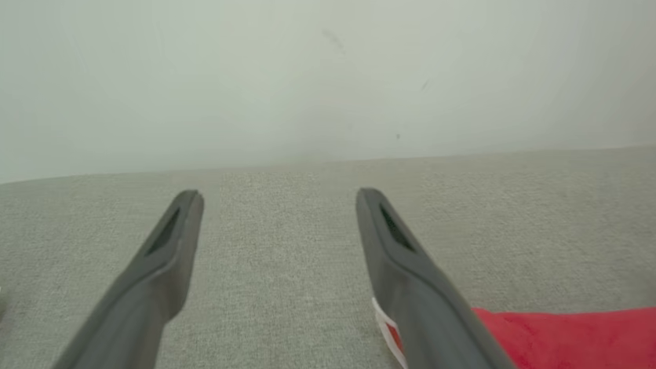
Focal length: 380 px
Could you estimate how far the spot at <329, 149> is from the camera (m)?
0.713 m
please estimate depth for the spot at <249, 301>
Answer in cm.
25.0 cm
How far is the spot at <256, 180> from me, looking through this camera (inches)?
15.4 in
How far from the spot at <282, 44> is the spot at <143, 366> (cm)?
58.4 cm
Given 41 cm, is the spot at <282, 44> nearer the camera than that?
nope
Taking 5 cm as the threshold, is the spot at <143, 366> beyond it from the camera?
yep
